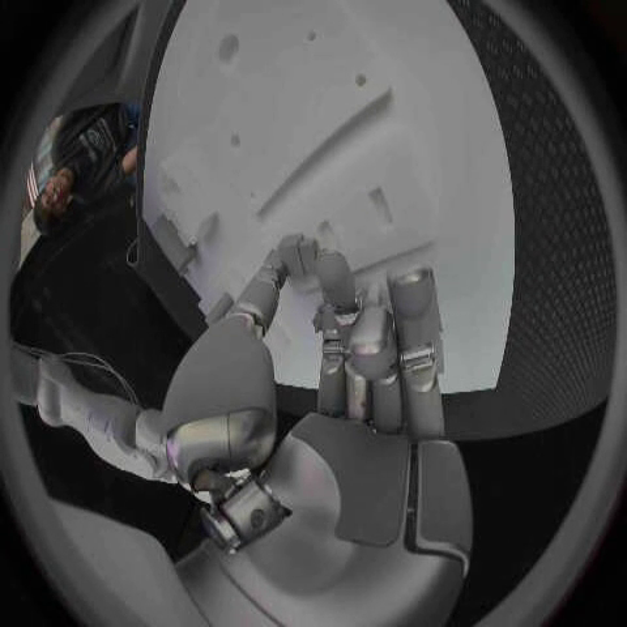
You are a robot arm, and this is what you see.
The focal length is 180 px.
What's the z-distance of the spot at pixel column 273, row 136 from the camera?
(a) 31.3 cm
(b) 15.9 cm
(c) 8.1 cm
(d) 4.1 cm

(c) 8.1 cm

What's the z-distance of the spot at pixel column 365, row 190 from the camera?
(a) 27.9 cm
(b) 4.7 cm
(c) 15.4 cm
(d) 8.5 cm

(d) 8.5 cm

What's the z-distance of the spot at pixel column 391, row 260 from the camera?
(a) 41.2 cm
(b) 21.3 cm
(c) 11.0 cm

(c) 11.0 cm

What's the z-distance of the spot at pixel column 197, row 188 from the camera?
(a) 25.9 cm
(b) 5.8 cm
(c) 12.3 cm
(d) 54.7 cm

(c) 12.3 cm

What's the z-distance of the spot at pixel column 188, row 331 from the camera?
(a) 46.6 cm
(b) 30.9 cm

(a) 46.6 cm

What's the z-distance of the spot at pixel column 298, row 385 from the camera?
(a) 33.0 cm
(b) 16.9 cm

(a) 33.0 cm

